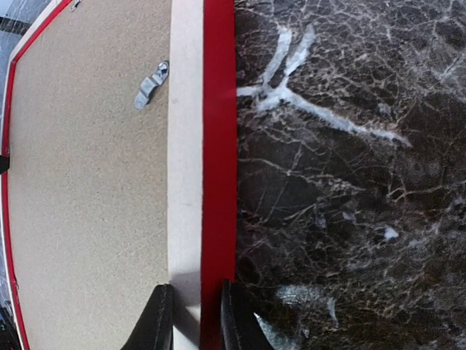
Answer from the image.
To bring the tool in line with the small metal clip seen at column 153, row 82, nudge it left.
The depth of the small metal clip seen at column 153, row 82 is twelve centimetres.
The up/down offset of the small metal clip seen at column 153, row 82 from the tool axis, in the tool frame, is six centimetres up.
